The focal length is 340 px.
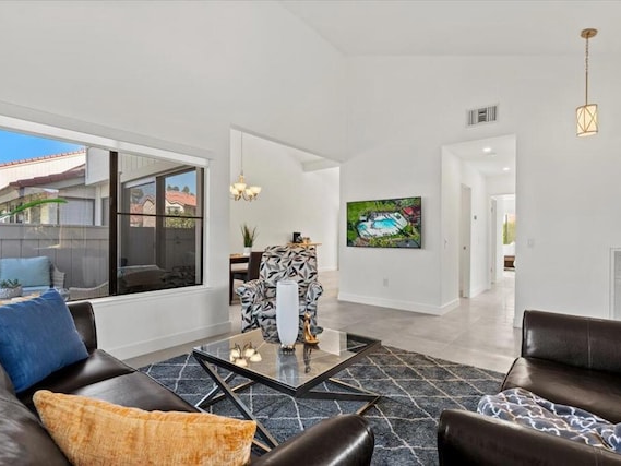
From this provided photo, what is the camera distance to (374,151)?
572 centimetres

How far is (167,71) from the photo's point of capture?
11.5ft

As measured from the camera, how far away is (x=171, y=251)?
3.80m

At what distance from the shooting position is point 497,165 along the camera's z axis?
239 inches

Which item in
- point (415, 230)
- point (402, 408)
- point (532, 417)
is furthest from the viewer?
point (415, 230)

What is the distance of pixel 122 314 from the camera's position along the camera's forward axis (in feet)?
10.7

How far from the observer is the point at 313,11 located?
14.8 ft

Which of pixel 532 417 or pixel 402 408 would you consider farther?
pixel 402 408

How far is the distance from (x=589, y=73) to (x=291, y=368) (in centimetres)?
462

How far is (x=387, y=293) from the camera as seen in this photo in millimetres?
5514

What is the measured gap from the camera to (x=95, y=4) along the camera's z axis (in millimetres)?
3001

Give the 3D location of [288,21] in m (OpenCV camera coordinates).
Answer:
(-0.29, -2.92, 4.74)

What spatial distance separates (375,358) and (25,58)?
3.76 meters

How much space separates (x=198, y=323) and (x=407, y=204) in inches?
135

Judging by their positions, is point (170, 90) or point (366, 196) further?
point (366, 196)

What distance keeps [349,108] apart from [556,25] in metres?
3.16

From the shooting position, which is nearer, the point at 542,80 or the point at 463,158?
the point at 542,80

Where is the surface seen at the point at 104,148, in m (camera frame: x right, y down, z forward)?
(-1.89, -0.77, 3.21)

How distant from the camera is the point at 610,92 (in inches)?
146

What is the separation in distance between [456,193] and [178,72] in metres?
4.34

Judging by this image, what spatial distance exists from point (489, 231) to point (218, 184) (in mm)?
6084

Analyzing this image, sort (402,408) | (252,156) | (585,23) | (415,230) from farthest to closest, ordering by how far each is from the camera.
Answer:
(252,156), (415,230), (585,23), (402,408)

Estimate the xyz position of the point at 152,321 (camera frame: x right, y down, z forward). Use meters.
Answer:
(-1.56, 0.88, 3.45)
